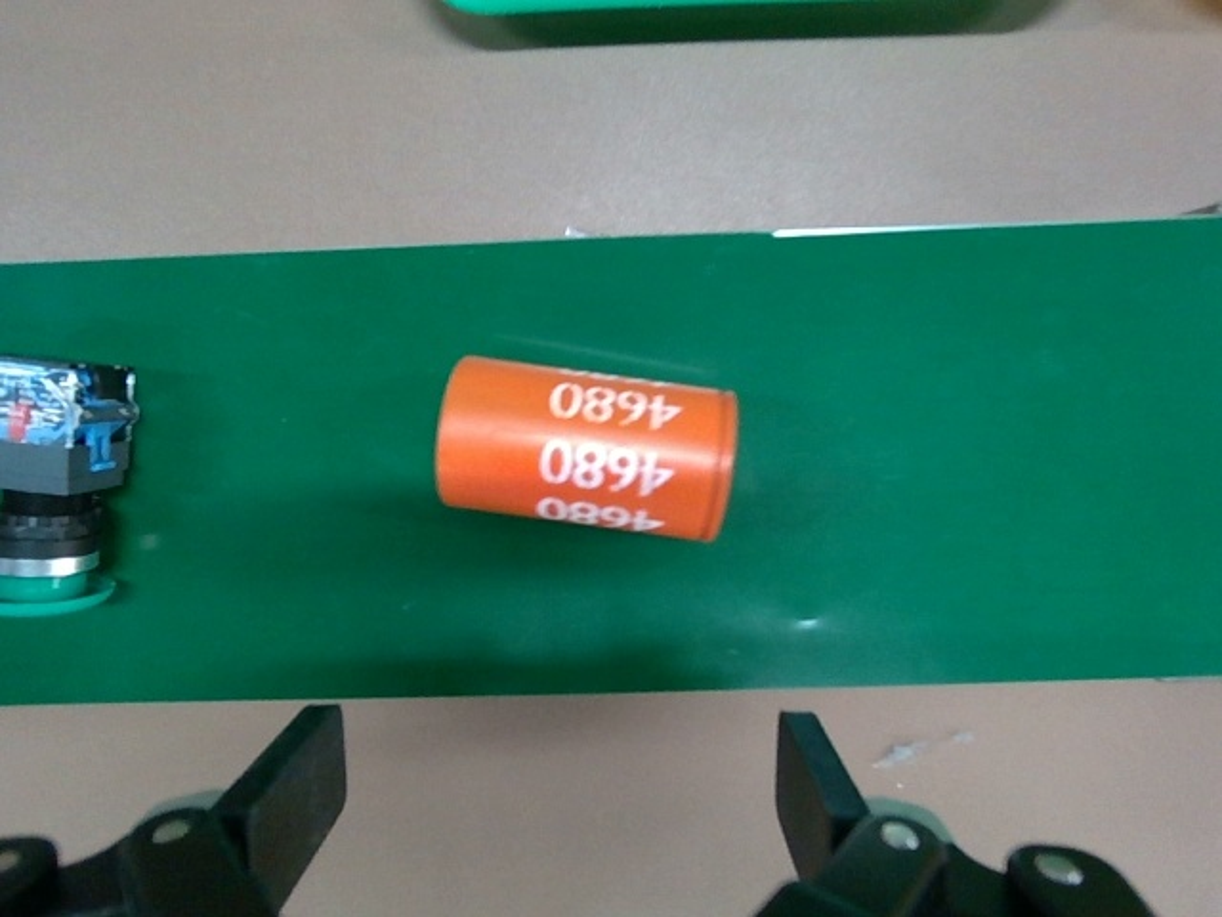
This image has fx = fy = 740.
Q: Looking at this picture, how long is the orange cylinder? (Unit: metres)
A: 0.078
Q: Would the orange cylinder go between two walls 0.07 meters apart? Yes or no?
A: yes
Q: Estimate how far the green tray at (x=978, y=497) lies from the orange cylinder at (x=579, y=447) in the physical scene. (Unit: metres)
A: 0.134
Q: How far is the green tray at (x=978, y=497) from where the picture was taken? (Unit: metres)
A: 0.237
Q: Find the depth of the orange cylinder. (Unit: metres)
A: 0.196
